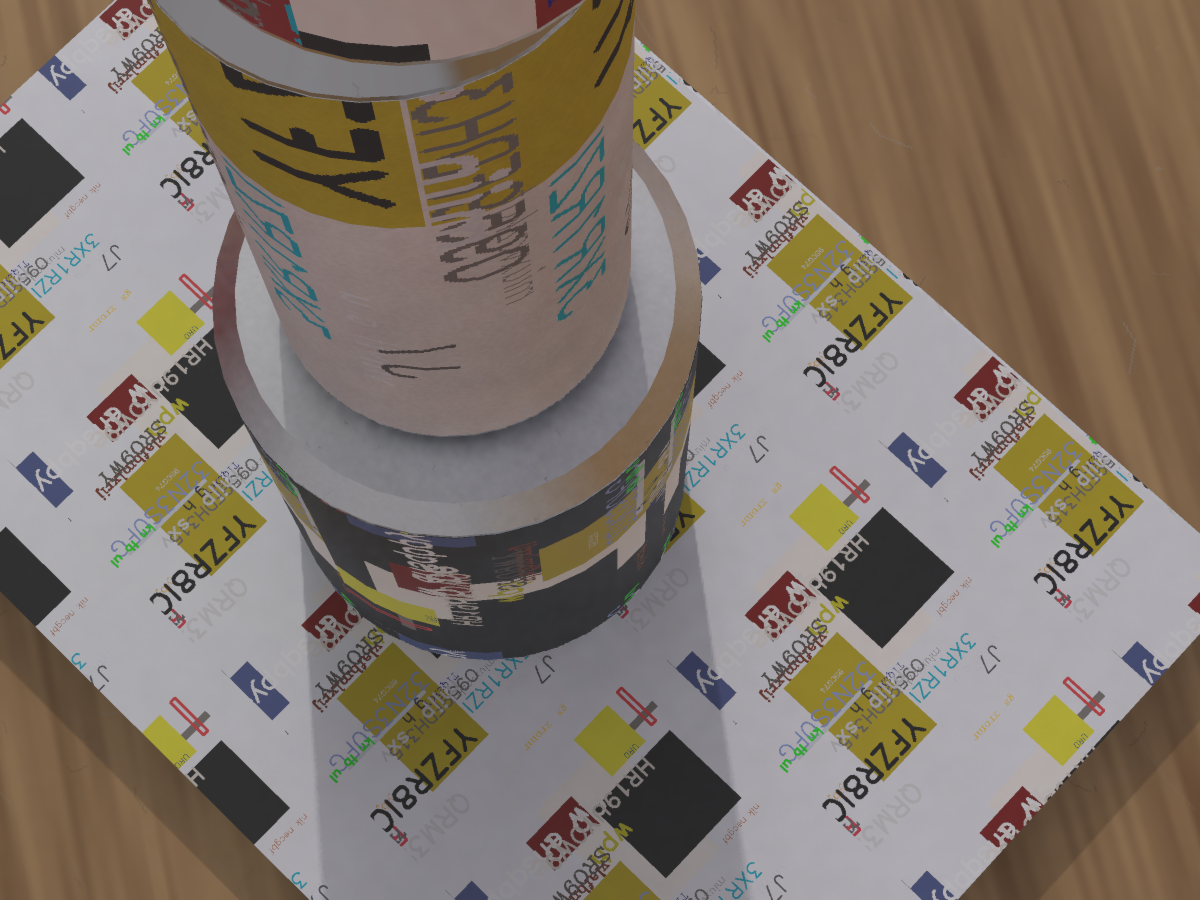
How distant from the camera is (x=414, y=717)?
1.562 ft

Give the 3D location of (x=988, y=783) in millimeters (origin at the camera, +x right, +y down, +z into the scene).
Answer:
(72, 62, 472)

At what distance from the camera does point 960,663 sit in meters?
0.48

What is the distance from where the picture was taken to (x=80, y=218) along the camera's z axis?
0.50 metres

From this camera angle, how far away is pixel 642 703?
0.48 metres

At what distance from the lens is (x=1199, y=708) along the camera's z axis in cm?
48.5

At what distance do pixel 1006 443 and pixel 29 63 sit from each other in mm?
211

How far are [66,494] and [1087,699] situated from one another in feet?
0.65

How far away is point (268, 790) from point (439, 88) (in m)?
0.25

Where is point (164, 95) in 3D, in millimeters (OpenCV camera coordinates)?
(-87, -71, 509)

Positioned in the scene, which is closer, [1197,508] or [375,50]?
[375,50]

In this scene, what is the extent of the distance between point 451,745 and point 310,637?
0.111 ft

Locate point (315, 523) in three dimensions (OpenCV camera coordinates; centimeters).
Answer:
(-4.5, 1.2, 40.5)

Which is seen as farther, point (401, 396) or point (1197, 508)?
point (1197, 508)

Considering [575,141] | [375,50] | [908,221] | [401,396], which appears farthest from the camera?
[908,221]

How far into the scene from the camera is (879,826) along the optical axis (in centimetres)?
47.0

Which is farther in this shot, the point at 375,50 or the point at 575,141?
the point at 575,141

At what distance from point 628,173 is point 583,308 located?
0.076 ft

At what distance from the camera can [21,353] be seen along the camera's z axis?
19.49 inches

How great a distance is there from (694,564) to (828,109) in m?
0.10

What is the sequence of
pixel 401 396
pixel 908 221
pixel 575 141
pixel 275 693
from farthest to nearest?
pixel 908 221 > pixel 275 693 > pixel 401 396 > pixel 575 141

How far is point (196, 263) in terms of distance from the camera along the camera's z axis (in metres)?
0.50

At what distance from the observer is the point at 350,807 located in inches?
18.58
